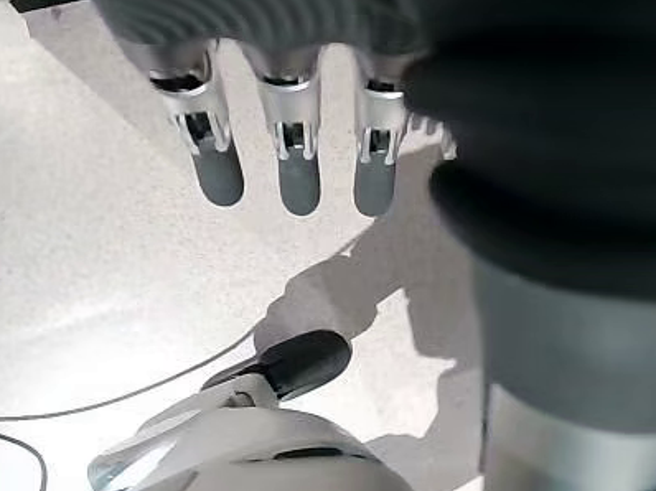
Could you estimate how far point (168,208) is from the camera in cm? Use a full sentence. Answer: Seen from the camera, point (168,208) lies at a depth of 65.9cm.
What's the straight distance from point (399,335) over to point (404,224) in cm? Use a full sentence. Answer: Point (399,335) and point (404,224) are 14.7cm apart.
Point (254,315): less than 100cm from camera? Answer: yep
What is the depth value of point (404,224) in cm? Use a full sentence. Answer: Relative to the camera, point (404,224) sits at a depth of 68.3cm.
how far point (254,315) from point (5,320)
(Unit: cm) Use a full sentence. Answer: A straight line from point (254,315) to point (5,320) would be 30.3cm long.
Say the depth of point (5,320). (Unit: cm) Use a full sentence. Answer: The range from the camera to point (5,320) is 61.5cm.
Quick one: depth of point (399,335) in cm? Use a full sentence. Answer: The camera sees point (399,335) at a depth of 65.8cm.
